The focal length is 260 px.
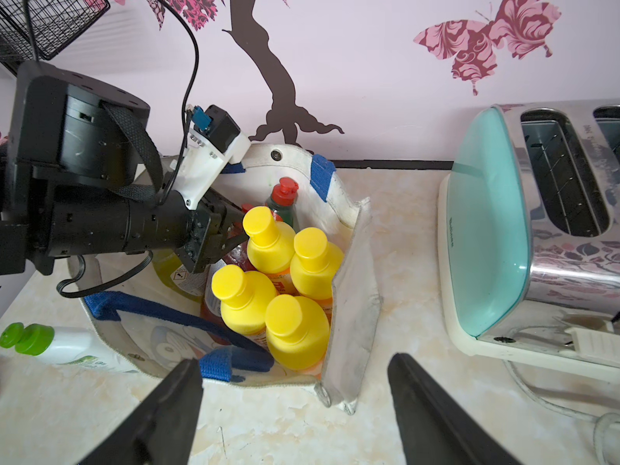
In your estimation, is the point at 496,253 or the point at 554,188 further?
the point at 554,188

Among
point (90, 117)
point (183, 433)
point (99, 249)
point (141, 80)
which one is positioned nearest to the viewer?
point (183, 433)

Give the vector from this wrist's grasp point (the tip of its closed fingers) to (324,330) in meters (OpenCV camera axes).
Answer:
(0.016, 0.025, 0.115)

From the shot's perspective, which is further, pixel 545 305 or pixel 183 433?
pixel 545 305

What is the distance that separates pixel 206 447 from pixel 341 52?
23.59 inches

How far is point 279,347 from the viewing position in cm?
19.9

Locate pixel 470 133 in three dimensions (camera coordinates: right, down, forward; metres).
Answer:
(0.216, -0.126, 0.362)

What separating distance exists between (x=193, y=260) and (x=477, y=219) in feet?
1.042

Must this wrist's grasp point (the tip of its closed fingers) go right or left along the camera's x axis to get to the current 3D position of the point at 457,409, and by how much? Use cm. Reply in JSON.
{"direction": "right", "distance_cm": 4.2}

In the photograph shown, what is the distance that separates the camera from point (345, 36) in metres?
0.414

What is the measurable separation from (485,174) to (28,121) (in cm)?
39.1

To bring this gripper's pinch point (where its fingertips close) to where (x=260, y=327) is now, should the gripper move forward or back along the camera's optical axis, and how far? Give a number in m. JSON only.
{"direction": "forward", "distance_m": 0.131}

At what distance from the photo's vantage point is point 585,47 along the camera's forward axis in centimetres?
37.7

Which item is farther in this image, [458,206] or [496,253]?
[458,206]

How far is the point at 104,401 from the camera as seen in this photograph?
415 mm

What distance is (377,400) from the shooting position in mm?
357

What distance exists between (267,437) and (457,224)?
37.3cm

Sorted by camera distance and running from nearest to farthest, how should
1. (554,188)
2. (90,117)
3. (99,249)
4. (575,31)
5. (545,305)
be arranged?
(90,117) < (99,249) < (545,305) < (554,188) < (575,31)

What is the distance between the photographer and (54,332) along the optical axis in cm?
30.0

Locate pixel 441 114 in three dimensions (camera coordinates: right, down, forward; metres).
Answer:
(0.241, -0.204, 0.489)

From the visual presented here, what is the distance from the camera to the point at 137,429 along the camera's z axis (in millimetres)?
62

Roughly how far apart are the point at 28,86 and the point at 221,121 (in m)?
0.132

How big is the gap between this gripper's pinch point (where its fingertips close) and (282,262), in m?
0.161

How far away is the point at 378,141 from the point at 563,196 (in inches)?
13.08

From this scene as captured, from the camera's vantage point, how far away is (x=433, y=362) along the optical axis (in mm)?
367

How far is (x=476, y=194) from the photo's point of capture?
31.2cm

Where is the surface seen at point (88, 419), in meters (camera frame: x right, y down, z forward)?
(-0.354, 0.278, 0.406)
